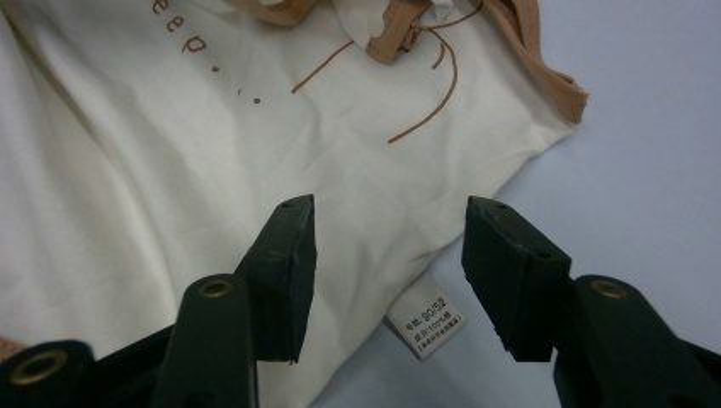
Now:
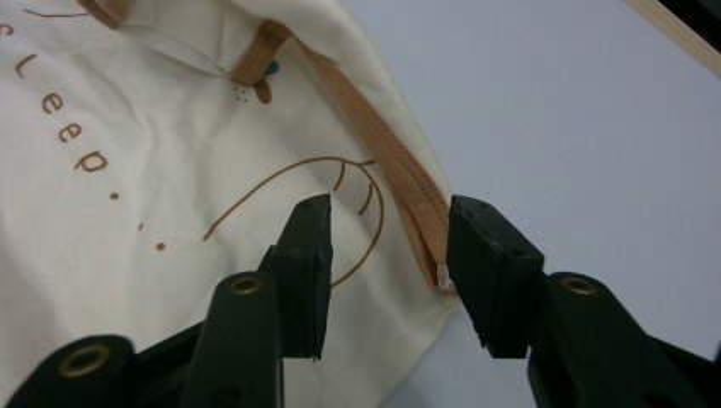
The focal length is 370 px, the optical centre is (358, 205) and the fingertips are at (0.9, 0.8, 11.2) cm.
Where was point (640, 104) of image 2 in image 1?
out of view
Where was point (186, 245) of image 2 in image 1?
[278, 98]
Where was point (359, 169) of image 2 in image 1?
[429, 34]
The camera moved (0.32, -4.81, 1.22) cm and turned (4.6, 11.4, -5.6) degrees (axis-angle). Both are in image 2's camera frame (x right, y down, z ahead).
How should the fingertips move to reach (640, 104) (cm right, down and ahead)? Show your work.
Same point in image 1: out of view, so can't triangulate
Depth ~ 22.6 cm
Right of the camera ~ 17.4 cm
Down from the camera ~ -6.2 cm
Offset = (right, down, depth) - fingertips = (17.4, -6.2, 22.6) - (0.9, 0.8, 11.2) = (16.5, -7.0, 11.4) cm
Between the fingers? no
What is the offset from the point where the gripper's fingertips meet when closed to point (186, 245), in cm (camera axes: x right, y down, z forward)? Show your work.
Same point in image 1: (278, 98)
Lens distortion: small
Corrected for the turn = (278, 98) rotated by (-4.6, -11.4, 5.6) degrees = (209, 113)
Parallax in y = 113 - 245 = -132 px
Pixels from centre = 113 - 205 = -92 px
Depth = (focal length * move down - pixels from centre * move ahead) / parallax = (370 * (-4.81) - (-92) * 1.22) / (-132) = (-1779.7 - (-112.24)) / (-132) = -1667.46 / (-132) = 12.6 cm
Right of the camera = (x - centre x) * depth / focal length = (186 - 358) * 12.6 / 370 = -5.9 cm
Down from the camera = (y - centre y) * depth / focal length = (245 - 205) * 12.6 / 370 = 1.4 cm
Offset = (right, down, depth) - fingertips = (-5.9, 1.4, 12.6) - (0.9, 0.8, 11.2) = (-6.8, 0.6, 1.4) cm
Between the fingers? no
